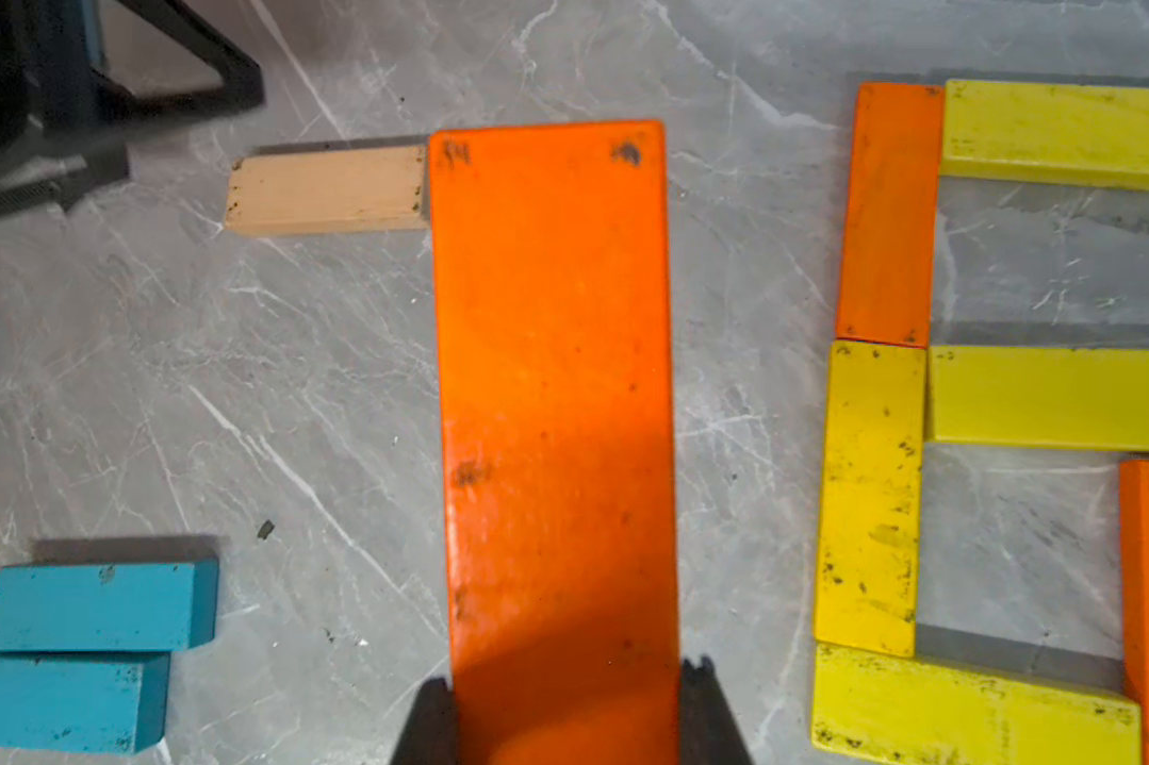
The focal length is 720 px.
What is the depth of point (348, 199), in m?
0.292
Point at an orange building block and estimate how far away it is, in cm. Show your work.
Position in the image: (895, 161)
Edges: (881, 343), (902, 85)
Apparent size = sqrt((902 - 881)^2 + (343 - 85)^2) = 259 px
Real size: about 8.8 cm
Depth = focal length * real size / apparent size = 720 * 8.8 / 259 = 24.5 cm
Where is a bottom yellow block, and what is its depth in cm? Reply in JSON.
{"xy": [1037, 737], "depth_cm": 20.9}
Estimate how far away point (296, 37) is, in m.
0.332
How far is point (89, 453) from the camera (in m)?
0.307
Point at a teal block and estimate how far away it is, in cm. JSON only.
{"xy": [15, 702], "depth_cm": 27.3}
